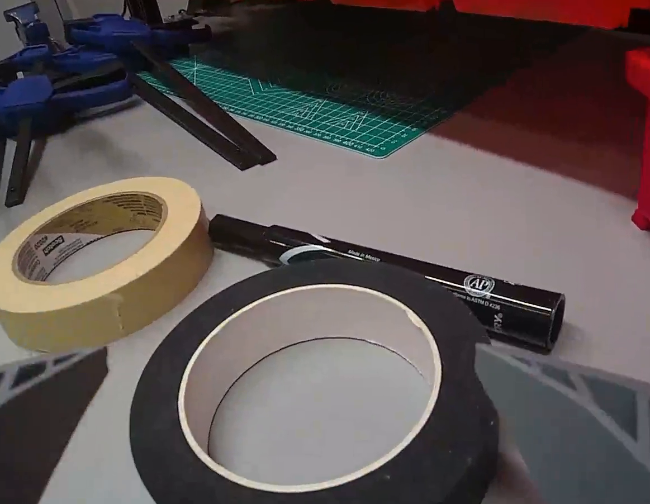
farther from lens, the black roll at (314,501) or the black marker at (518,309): black marker
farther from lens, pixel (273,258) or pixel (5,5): pixel (5,5)
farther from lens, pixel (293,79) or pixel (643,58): pixel (293,79)
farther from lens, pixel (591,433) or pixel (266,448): pixel (266,448)
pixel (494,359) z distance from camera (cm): 10.6
